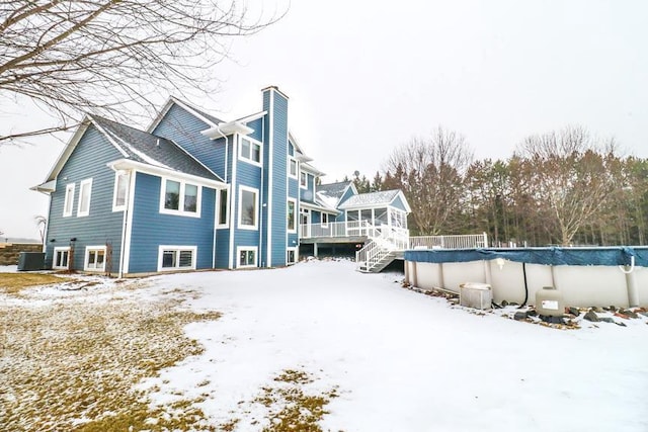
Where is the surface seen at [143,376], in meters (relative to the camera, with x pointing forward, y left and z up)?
(2.56, 1.71, -1.53)

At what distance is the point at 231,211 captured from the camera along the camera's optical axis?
1209 cm

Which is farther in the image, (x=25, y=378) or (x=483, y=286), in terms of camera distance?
(x=483, y=286)

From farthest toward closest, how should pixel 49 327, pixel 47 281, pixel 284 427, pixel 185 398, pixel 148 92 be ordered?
1. pixel 47 281
2. pixel 49 327
3. pixel 148 92
4. pixel 185 398
5. pixel 284 427

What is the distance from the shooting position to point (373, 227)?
15.6 meters

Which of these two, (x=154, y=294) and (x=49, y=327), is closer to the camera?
(x=49, y=327)

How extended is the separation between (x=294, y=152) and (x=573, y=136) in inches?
828

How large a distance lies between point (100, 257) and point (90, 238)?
1108 millimetres

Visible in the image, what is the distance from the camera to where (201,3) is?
277 centimetres

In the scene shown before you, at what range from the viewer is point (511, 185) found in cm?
2839

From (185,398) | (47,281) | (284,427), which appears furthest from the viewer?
(47,281)

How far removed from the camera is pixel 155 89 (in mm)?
3174

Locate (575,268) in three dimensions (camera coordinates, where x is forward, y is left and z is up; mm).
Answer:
(5512, -5133, -1074)

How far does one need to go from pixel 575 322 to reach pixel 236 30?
6.70m

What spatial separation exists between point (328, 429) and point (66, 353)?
3243 millimetres

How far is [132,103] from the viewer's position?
3.12m

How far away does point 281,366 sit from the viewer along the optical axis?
283 centimetres

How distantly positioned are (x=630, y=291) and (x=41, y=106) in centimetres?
986

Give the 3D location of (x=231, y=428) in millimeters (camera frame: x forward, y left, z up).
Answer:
(1815, 622, -1429)

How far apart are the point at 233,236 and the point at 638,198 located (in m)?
38.0

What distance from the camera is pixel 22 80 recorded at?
2.58 meters

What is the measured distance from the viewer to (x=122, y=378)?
98.9 inches

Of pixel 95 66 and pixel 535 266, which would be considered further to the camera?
pixel 535 266
